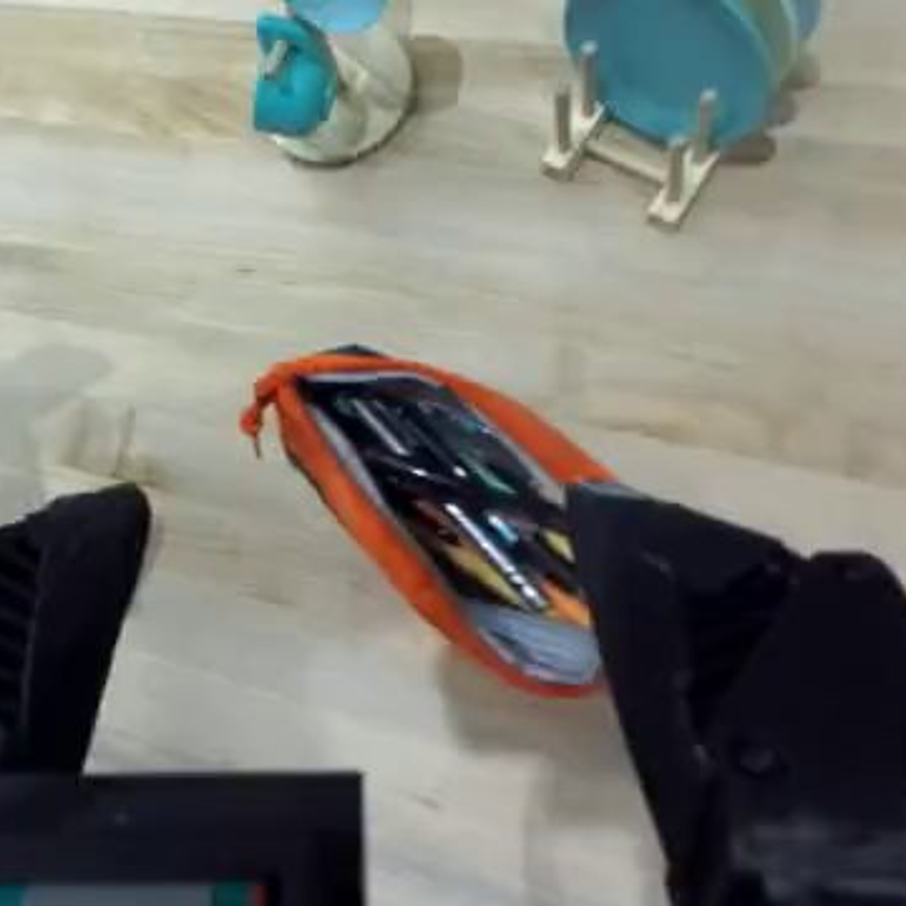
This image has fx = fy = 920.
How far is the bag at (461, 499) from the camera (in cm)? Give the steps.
Real span ≈ 10.5 cm
Opposite edges: (388, 578), (537, 417)
Span in the image = √((537 - 388)² + (578 - 417)²) = 219 px
Distance from the camera = focal length × real span / span in the image = 920 × 10.5 / 219 = 44.1 cm
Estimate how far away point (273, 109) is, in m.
0.507
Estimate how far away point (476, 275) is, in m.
0.533
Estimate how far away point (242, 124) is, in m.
0.602
